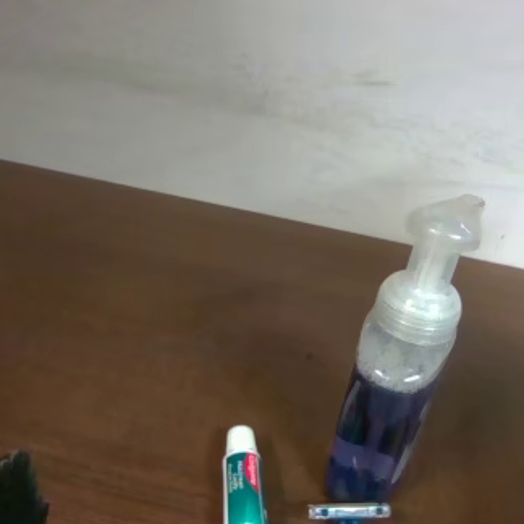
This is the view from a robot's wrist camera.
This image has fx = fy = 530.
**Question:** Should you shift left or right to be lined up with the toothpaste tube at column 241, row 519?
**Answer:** Left.

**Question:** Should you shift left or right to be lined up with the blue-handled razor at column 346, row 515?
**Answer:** Right.

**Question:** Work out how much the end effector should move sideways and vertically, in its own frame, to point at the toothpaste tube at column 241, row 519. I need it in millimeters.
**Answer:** 28 mm left and 144 mm down.

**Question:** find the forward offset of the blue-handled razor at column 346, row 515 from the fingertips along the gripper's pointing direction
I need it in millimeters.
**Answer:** 133 mm.

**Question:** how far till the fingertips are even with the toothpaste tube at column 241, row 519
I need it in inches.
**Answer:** 4.5 in.

